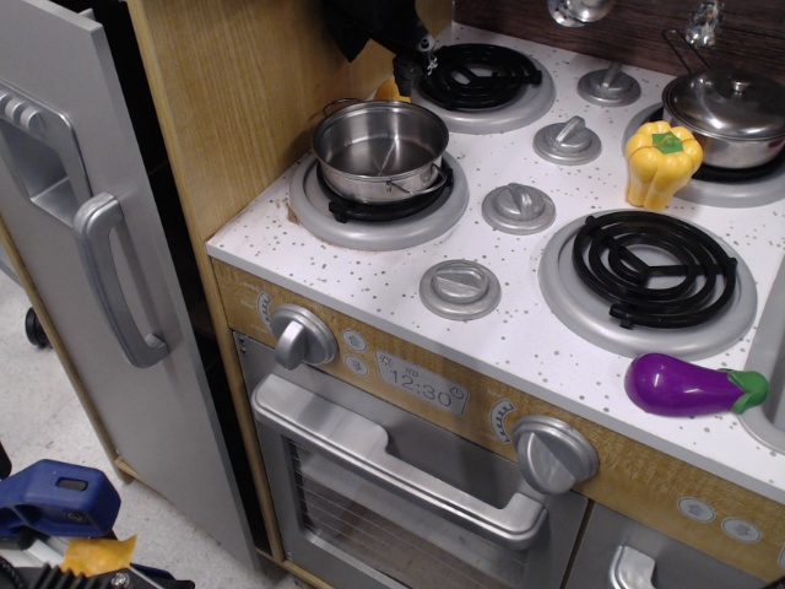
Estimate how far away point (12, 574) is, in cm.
27.4
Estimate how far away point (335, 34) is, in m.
0.564
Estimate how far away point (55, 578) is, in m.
0.273
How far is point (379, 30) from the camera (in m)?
0.517
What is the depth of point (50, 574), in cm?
27.4
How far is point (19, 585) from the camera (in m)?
0.272
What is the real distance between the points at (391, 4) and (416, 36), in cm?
2.7
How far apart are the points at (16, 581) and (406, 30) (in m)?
0.407
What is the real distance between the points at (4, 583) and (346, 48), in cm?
43.8
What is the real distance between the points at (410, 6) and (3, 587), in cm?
42.8
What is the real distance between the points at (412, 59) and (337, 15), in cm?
6.9
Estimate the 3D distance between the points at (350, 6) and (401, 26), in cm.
3.8
